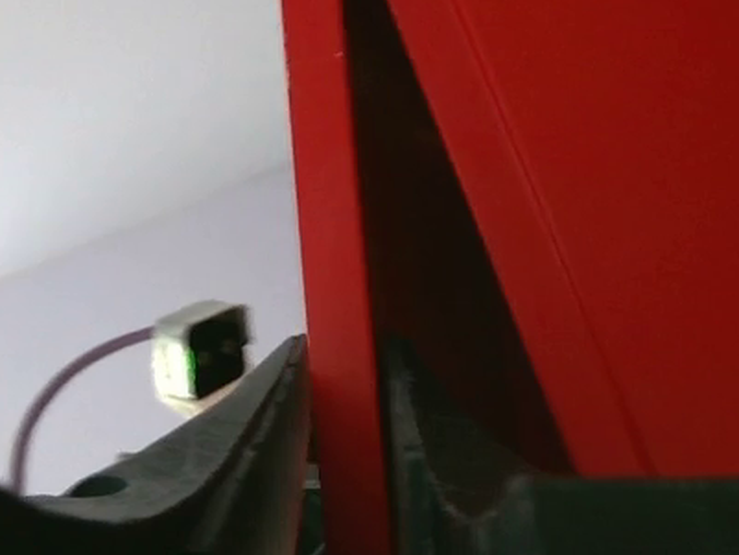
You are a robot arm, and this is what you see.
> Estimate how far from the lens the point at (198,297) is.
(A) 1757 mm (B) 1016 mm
B
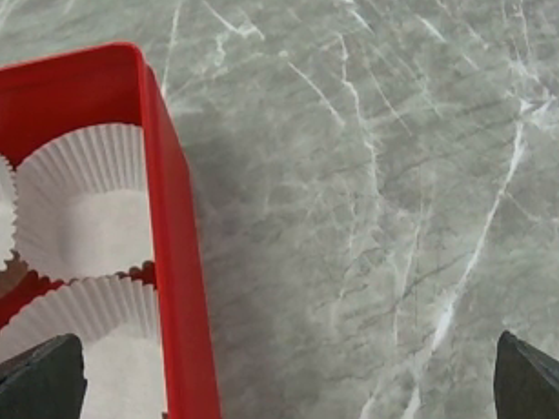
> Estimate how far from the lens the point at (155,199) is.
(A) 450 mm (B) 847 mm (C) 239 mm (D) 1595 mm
C
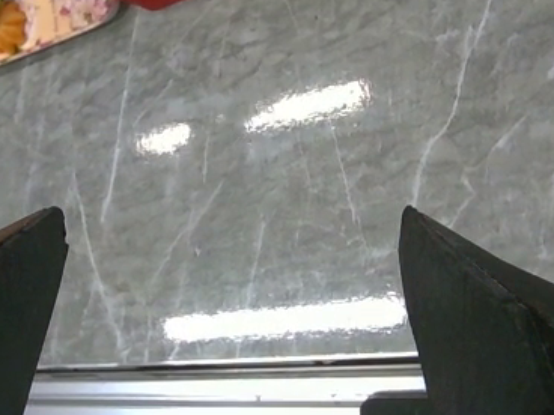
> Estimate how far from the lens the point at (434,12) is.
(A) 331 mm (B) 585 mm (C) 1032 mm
A
